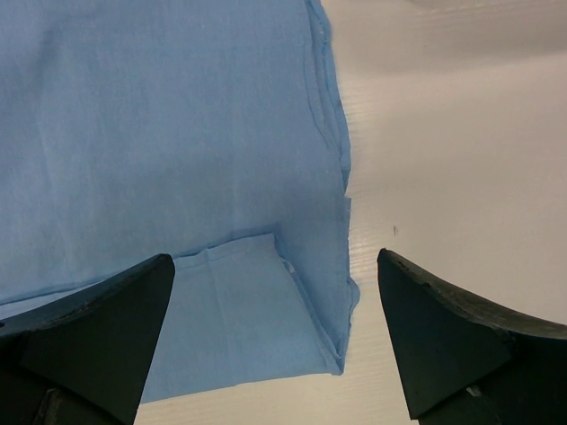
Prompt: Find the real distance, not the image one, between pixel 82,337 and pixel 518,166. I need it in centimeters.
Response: 29.4

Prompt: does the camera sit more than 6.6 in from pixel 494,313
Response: No

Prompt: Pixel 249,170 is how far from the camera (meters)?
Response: 0.239

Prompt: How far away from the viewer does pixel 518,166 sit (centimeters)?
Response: 26.3

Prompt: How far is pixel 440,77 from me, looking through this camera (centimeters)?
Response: 24.7

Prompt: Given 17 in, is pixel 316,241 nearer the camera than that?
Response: Yes

